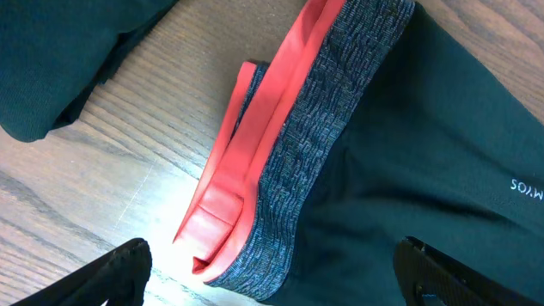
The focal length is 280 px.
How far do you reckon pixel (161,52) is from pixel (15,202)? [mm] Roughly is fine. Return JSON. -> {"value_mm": 144}
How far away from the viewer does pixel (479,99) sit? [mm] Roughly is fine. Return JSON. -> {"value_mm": 196}
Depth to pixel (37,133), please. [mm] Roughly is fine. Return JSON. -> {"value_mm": 160}
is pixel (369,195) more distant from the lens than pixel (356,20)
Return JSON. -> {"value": true}
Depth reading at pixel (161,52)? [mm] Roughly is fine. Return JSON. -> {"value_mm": 187}
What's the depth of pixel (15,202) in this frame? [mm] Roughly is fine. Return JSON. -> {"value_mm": 190}
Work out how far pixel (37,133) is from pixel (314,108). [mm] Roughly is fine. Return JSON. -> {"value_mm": 164}
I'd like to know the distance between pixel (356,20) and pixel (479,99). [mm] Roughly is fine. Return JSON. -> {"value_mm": 109}
